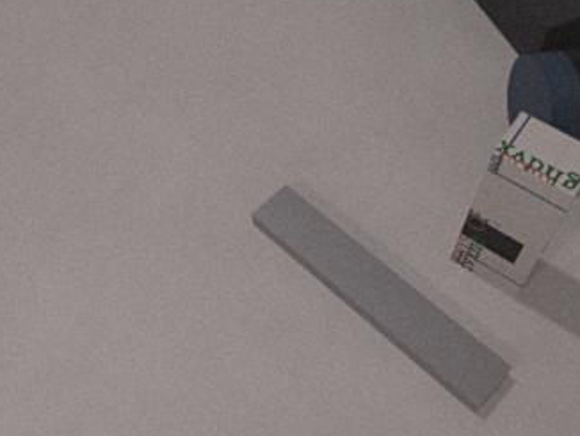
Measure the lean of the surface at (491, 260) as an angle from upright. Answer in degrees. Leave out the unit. 0
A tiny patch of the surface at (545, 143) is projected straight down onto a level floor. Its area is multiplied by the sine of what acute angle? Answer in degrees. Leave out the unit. 90
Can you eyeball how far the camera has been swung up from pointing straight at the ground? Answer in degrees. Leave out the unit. 30
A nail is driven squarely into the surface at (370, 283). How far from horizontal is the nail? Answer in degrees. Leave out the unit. 90
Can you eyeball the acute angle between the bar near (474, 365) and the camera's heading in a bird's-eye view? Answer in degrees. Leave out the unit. 48
